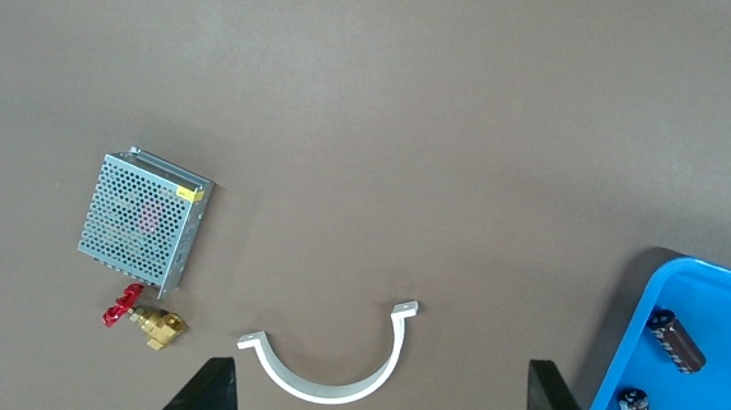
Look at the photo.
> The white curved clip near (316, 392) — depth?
0.542 meters
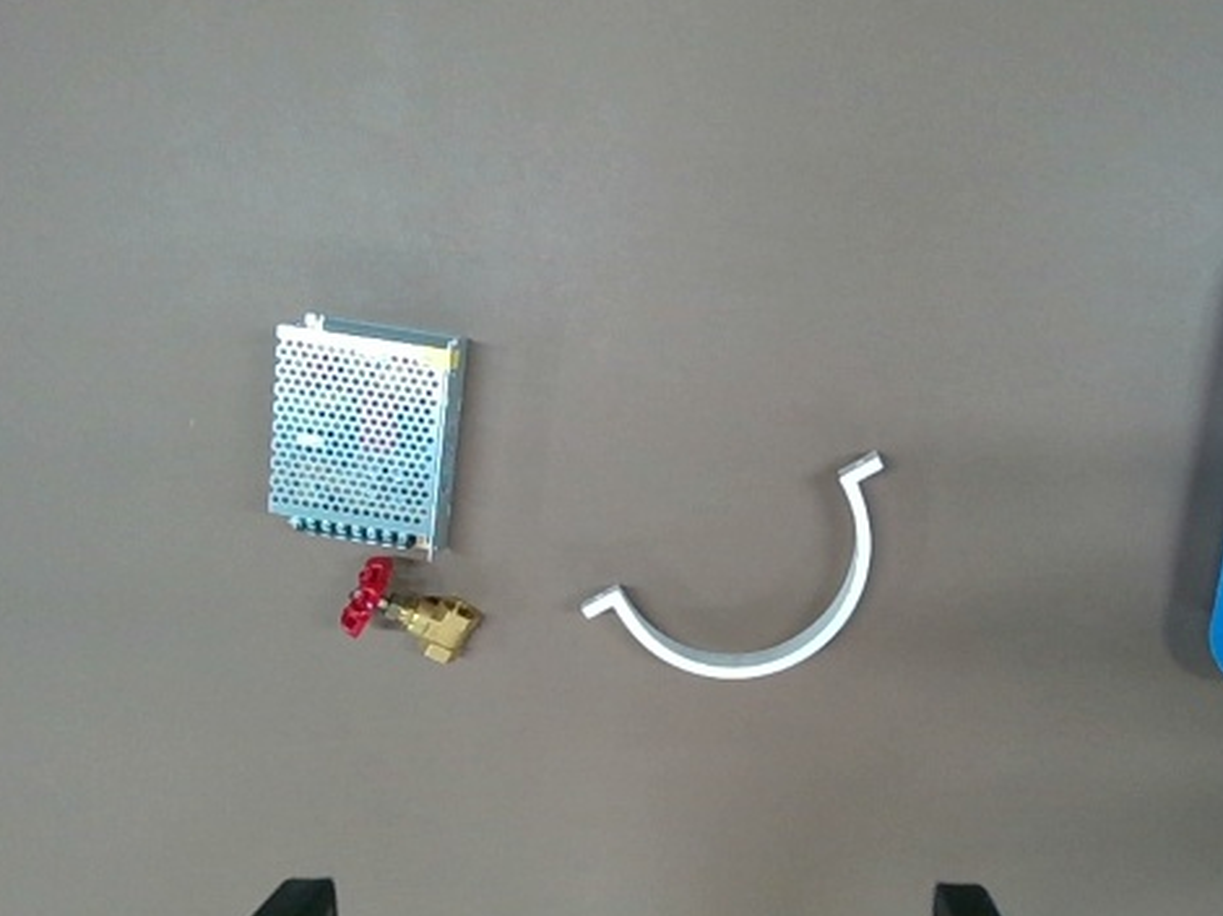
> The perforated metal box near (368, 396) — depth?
0.571 meters
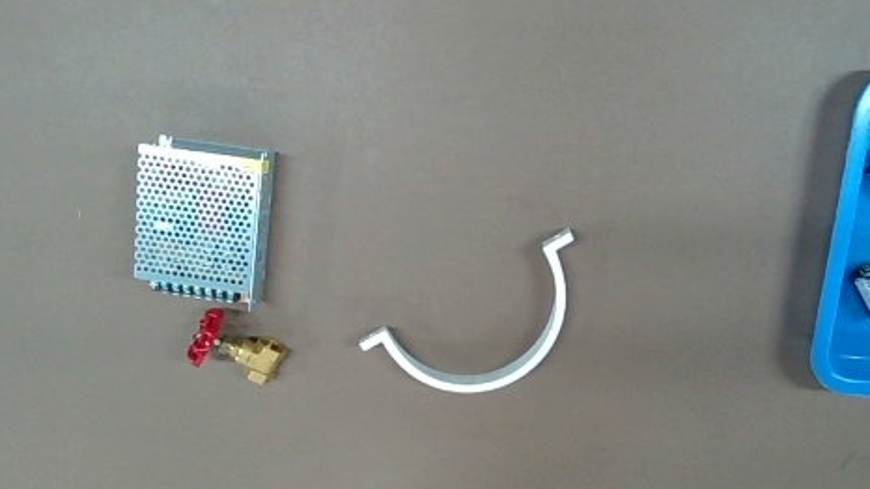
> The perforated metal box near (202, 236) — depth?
0.580 meters
